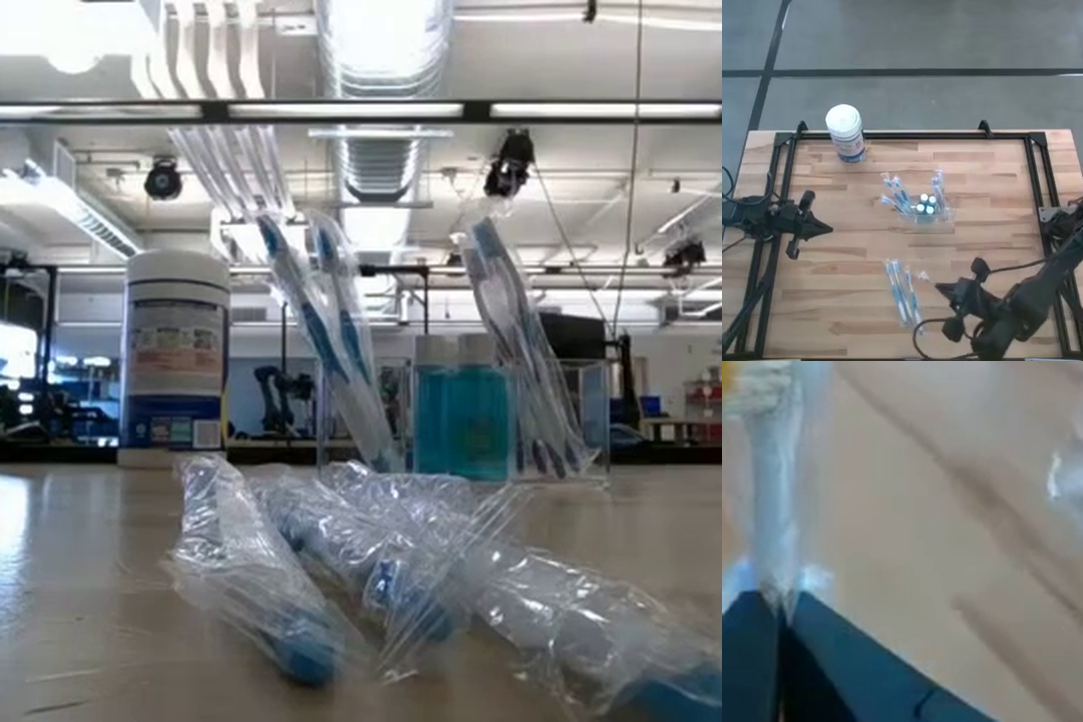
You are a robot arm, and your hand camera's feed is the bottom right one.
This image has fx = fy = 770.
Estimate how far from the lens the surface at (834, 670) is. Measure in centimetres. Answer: Approx. 8.1 cm.
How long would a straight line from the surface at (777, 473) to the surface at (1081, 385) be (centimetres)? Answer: Approx. 40.2 cm.
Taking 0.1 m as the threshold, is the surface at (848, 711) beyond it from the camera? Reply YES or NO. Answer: NO.
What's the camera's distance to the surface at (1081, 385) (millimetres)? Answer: Approx. 479 mm.
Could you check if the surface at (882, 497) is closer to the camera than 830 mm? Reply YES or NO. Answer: YES.
